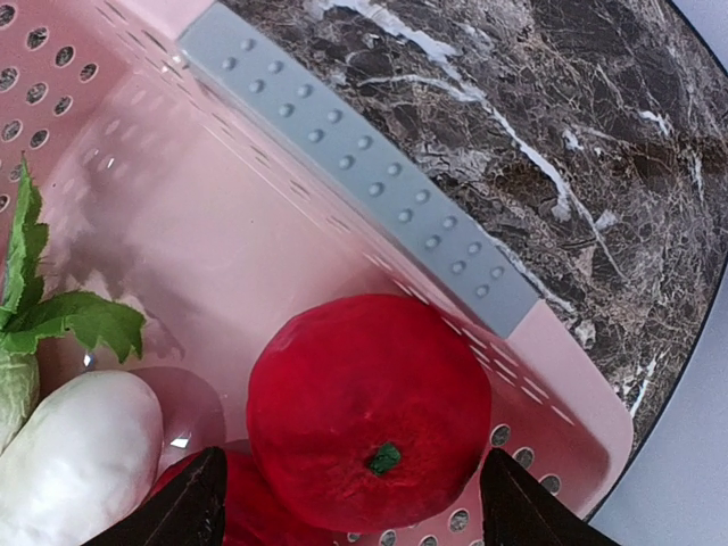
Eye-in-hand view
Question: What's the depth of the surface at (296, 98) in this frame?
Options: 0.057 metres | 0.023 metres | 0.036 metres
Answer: 0.057 metres

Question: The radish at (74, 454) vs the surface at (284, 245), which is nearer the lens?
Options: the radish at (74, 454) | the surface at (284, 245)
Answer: the radish at (74, 454)

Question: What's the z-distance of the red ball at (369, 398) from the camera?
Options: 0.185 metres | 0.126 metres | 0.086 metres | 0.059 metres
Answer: 0.086 metres

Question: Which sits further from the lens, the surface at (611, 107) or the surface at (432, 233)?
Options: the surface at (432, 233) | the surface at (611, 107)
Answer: the surface at (611, 107)

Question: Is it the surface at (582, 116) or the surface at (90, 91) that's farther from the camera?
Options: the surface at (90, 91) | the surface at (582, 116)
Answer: the surface at (582, 116)

